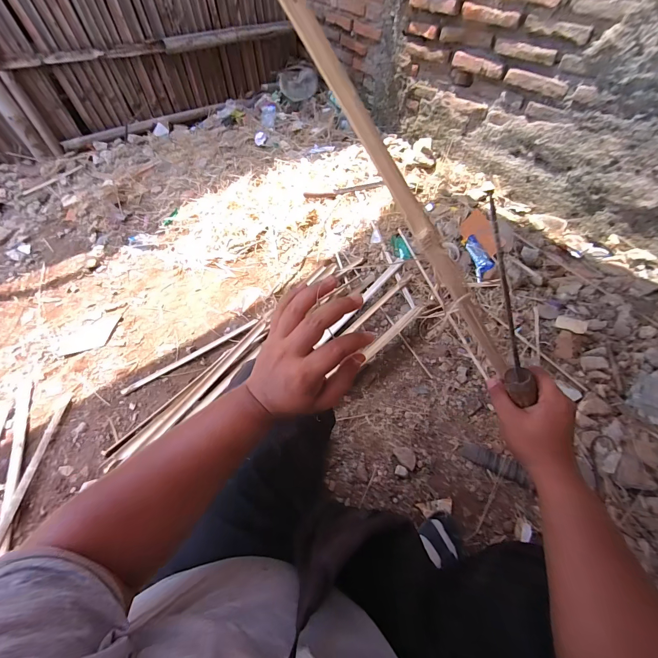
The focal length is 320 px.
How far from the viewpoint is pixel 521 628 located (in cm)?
34.4

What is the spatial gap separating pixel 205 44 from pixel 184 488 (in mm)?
2057

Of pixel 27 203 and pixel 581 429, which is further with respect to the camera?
pixel 27 203

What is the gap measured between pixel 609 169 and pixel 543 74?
40.9 cm

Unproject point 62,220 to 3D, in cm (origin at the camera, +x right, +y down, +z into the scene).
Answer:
(-113.4, -46.3, 134.6)

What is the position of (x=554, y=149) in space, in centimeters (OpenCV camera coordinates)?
(85.6, -67.9, 120.0)

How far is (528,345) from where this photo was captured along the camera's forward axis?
3.177 ft

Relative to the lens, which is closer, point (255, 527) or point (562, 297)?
point (255, 527)

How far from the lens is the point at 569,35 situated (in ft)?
3.343

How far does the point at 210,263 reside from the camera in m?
1.199

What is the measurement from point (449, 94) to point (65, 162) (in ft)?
5.880

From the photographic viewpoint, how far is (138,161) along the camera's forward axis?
1.558 m

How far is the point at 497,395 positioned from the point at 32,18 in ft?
6.966

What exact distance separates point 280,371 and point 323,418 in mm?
204

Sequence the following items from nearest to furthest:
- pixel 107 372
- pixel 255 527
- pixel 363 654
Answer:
pixel 363 654, pixel 255 527, pixel 107 372

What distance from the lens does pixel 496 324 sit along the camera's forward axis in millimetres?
1023

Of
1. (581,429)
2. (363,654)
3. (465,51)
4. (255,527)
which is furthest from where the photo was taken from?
(465,51)

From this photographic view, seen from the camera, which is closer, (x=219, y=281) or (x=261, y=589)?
(x=261, y=589)

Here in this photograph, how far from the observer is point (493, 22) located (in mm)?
1141

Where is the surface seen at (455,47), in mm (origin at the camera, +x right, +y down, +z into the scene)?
(509, -1133, 1276)

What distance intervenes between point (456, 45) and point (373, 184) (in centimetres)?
61.7

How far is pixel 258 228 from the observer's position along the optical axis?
1259mm

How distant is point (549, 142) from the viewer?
1196 millimetres
